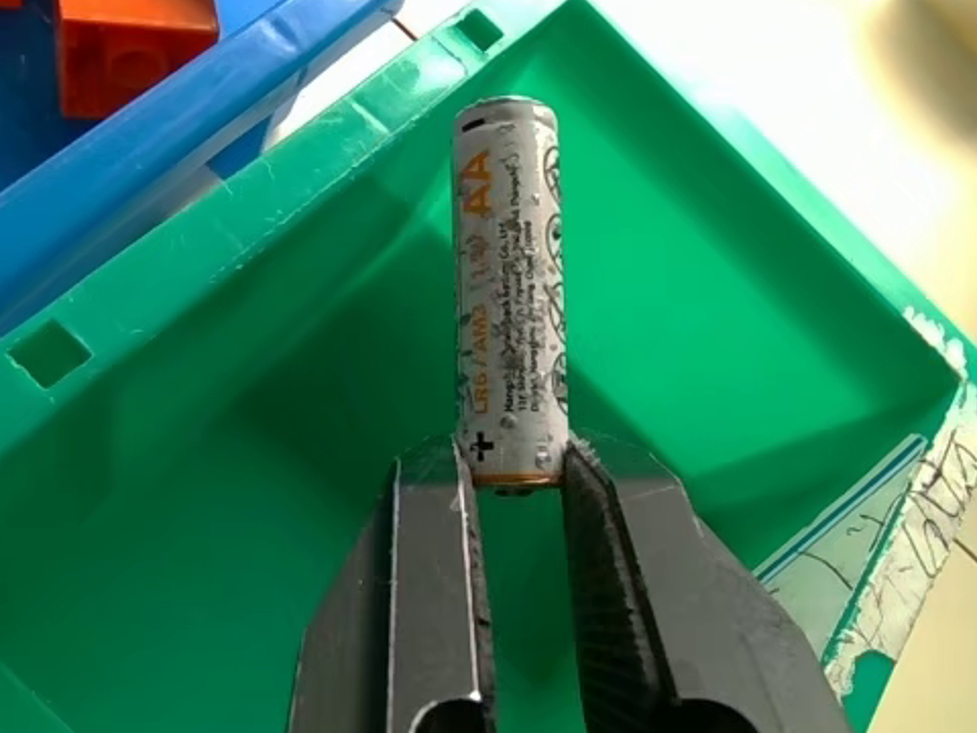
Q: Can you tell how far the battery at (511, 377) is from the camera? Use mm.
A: 100 millimeters
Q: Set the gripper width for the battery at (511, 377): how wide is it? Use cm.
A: 1.4 centimeters
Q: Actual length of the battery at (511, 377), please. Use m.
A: 0.052 meters
